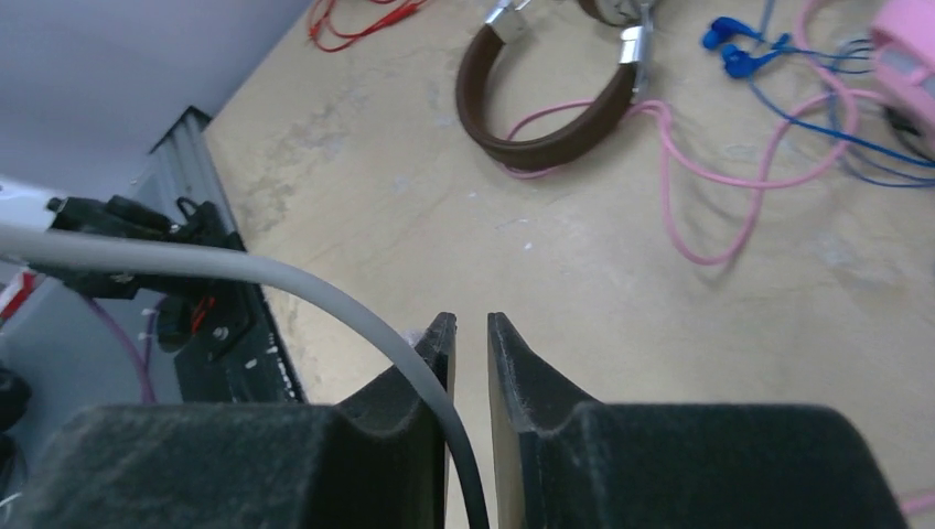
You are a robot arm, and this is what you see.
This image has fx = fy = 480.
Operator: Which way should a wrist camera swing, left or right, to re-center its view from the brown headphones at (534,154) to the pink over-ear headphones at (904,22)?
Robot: right
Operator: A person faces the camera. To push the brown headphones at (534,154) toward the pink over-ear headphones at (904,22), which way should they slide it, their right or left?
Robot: left
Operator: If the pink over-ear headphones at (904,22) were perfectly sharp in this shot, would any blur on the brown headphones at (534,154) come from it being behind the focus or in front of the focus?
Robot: behind the focus
